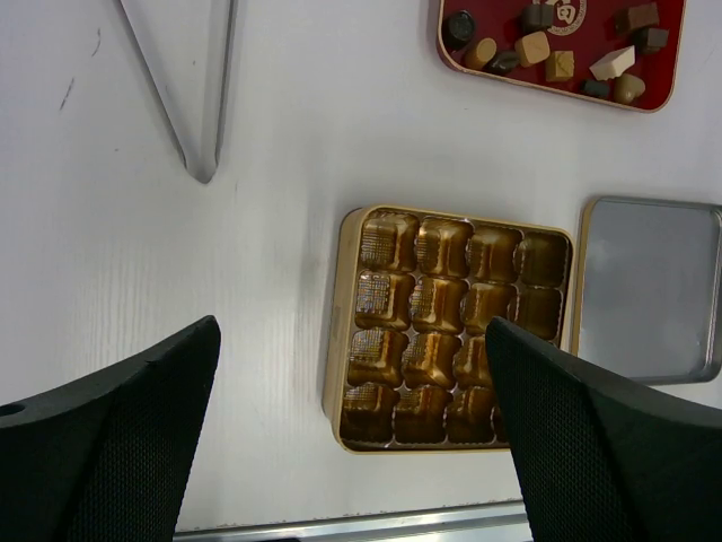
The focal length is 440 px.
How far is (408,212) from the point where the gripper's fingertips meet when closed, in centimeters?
19.0

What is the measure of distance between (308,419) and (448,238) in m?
0.186

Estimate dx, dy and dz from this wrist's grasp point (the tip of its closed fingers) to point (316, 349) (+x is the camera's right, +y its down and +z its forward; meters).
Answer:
(-0.034, 0.044, 0.213)

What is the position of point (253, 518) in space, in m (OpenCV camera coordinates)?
(-0.090, 0.202, 0.361)

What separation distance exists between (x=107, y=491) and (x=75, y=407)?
2.0 cm

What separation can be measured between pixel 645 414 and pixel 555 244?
30.9 centimetres

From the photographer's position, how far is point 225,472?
352 millimetres

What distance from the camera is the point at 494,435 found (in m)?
0.355

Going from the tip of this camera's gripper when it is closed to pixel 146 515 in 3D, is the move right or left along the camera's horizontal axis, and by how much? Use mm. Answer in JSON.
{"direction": "left", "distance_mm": 45}

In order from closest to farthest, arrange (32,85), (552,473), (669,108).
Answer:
1. (552,473)
2. (32,85)
3. (669,108)

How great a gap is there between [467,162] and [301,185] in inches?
5.72

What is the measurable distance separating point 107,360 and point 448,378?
0.262 meters

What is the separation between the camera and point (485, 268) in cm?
35.7

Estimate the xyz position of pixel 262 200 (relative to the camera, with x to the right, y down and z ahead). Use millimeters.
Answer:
(-77, -56, 341)

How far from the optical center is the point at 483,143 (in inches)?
15.16

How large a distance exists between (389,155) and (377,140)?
16 millimetres

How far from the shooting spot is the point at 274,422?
1.177ft

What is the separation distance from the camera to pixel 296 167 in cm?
34.6

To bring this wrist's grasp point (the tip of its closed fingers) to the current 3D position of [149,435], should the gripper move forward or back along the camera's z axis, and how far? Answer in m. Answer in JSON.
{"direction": "back", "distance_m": 0.051}

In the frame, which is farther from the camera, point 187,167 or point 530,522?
point 187,167

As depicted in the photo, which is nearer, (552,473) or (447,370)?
(552,473)

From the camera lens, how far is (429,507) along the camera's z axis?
402mm

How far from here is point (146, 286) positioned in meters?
0.325

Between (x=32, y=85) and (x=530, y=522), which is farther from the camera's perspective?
(x=32, y=85)

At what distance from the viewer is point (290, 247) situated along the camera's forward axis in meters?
0.350

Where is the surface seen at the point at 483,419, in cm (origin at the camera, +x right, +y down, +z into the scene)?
(9.9, 11.9, 36.2)

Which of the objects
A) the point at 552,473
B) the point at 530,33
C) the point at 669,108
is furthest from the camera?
the point at 669,108
